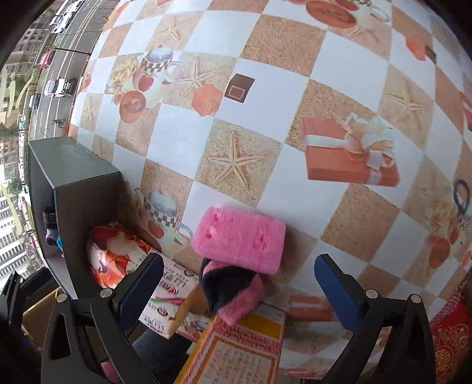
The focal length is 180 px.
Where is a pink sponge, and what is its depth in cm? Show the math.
Location: (243, 239)
Endpoints: (197, 226), (282, 249)
Span in the image = √((282 - 197)² + (249 - 226)²) = 88 px
Real span ≈ 7.2 cm
Depth = focal length · real span / span in the image = 180 · 7.2 / 88 = 14.7 cm
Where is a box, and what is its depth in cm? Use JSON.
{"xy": [243, 352], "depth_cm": 12.3}
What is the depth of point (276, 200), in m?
0.156
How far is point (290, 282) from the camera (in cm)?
17.4
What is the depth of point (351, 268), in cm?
15.1
